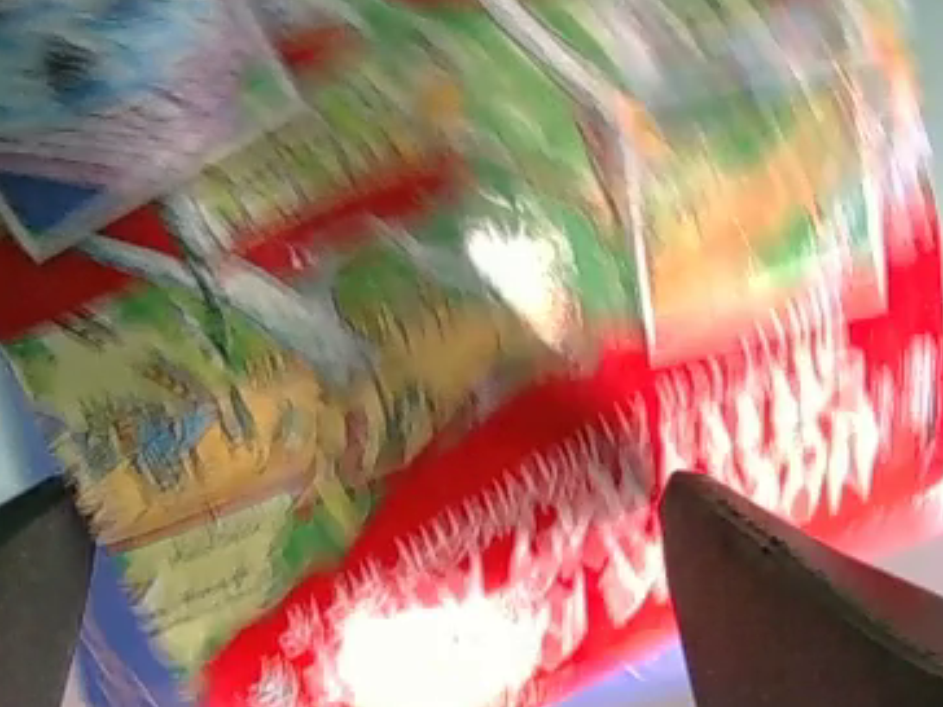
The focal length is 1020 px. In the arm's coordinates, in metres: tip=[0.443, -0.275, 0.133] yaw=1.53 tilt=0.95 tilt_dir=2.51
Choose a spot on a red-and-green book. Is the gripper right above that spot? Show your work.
Red-and-green book: at (511, 345)
Spot straight below the gripper: (374, 502)
Gap right in the picture ~ 0.013 m
Gap up in the picture ~ 0.024 m
Picture right, in the arm's axes = (cos(yaw), sin(yaw)) = (cos(1.53), sin(1.53)) = (0.041, 0.999)
Picture up, in the arm's axes = (-sin(yaw), cos(yaw)) = (-0.999, 0.041)
Move = gap right * picture right + gap up * picture up = 0.013 * (0.041, 0.999) + 0.024 * (-0.999, 0.041) = (-0.023, 0.014) m
Target = tip + move = (0.443, -0.275) + (-0.023, 0.014) = (0.420, -0.261) m
Distance to move = sqrt((-0.023)**2 + 0.014**2) = 0.027 m
Lined up (within 0.02 m)? 0.027 >= 0.02, so no
